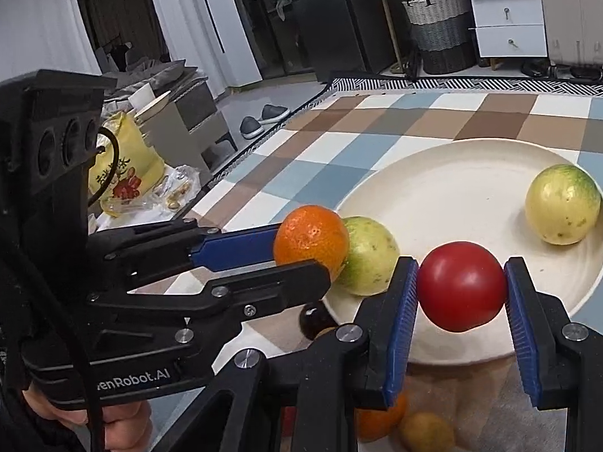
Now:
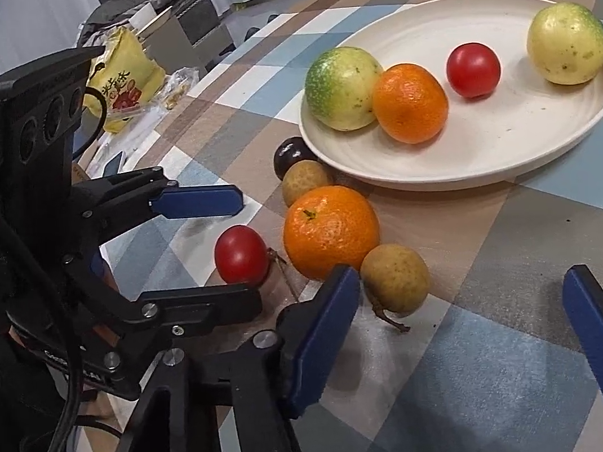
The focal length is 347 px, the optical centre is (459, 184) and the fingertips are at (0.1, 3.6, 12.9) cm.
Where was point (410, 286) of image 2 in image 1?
[439, 444]
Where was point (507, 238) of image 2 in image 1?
[515, 396]
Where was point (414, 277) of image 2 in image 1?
[441, 438]
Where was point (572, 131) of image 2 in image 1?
[570, 300]
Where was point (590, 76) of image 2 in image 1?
[583, 235]
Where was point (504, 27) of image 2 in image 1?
[502, 174]
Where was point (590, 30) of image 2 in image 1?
[583, 198]
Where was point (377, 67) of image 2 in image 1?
[391, 241]
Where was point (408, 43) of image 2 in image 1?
[412, 192]
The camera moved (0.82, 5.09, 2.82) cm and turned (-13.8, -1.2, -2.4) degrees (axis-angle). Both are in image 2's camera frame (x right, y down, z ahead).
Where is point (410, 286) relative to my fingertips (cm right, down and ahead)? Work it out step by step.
In image 1: (439, 444)
Lens distortion: too large to triangulate
Estimated depth ~ 12.8 cm
Right of the camera ~ -1.9 cm
Down from the camera ~ 3.9 cm
From the fingertips = (right, down, depth) - fingertips = (-1.9, 3.9, 12.8) - (0.1, 3.6, 12.9) = (-2.0, 0.3, -0.1) cm
Would closing now pinch that exact spot? maybe
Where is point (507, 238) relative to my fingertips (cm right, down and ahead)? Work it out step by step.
In image 1: (515, 396)
Lens distortion: too large to triangulate
Estimated depth ~ 15.7 cm
Right of the camera = (x - centre x) * depth / focal length = (507 - 459) * 15.7 / 347 = 2.2 cm
Down from the camera = (y - centre y) * depth / focal length = (238 - 184) * 15.7 / 347 = 2.4 cm
From the fingertips = (right, down, depth) - fingertips = (2.2, 2.4, 15.7) - (0.1, 3.6, 12.9) = (2.1, -1.2, 2.8) cm
Would closing now pinch that exact spot? no
